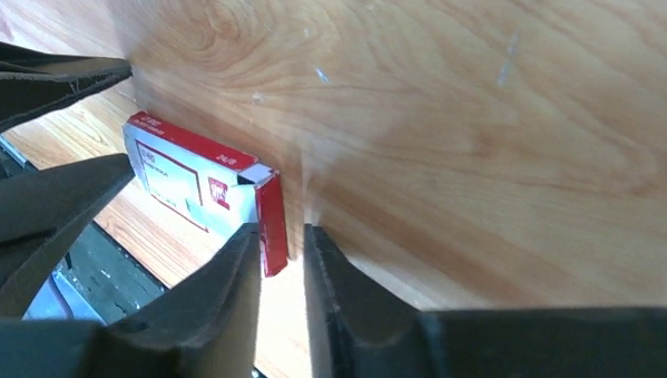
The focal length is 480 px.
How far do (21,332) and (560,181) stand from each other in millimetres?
90

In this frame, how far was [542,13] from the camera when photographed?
0.083 m

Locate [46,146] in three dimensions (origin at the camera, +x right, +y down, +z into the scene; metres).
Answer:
(-0.193, -0.028, 0.301)

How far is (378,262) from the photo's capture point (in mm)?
138

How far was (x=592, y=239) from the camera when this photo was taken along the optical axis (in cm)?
9.6

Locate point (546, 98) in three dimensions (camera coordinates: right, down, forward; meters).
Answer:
(0.038, -0.016, 0.089)

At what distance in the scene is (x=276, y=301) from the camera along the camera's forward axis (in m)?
0.187

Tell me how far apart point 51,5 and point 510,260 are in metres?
0.215

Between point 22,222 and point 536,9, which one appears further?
point 22,222

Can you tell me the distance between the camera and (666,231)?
87 mm

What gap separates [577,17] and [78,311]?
46.3cm

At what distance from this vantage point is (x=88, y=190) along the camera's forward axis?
0.171 meters

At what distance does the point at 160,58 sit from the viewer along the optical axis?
0.163 m

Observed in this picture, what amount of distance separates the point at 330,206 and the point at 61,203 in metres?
0.099

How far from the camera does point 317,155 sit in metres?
0.134

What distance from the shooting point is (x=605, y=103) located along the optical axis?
83mm

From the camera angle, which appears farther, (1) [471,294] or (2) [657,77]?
(1) [471,294]

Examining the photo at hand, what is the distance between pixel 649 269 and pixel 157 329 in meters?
0.086

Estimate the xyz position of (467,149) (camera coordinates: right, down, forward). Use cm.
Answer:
(2.8, -0.8, 10.4)

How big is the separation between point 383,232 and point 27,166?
340 millimetres

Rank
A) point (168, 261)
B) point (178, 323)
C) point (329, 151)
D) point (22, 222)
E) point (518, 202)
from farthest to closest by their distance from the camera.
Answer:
point (168, 261) > point (22, 222) > point (329, 151) > point (518, 202) > point (178, 323)

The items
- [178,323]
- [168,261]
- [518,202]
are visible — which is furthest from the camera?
[168,261]

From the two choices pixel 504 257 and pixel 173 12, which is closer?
pixel 504 257
